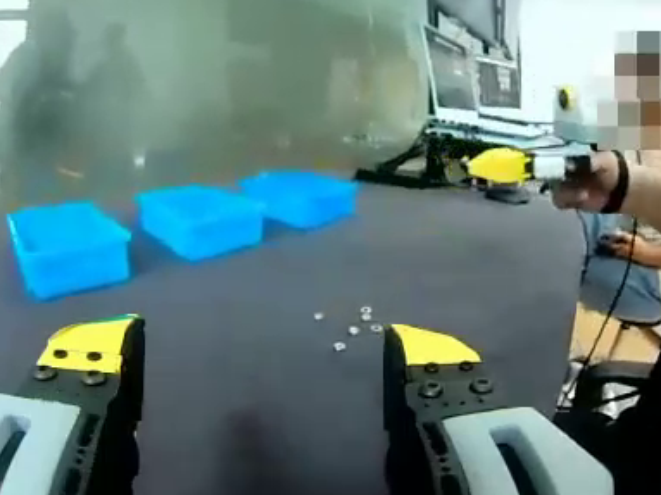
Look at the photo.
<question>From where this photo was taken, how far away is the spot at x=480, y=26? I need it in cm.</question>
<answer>87.7 cm</answer>
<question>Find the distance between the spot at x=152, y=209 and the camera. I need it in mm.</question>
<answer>431 mm</answer>
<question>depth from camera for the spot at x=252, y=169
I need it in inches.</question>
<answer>33.1 in</answer>
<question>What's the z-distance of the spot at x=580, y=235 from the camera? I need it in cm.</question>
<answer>50.5 cm</answer>
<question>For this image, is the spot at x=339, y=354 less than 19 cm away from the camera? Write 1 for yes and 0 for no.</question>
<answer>0</answer>
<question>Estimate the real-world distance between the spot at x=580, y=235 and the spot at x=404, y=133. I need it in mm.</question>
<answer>947 mm</answer>
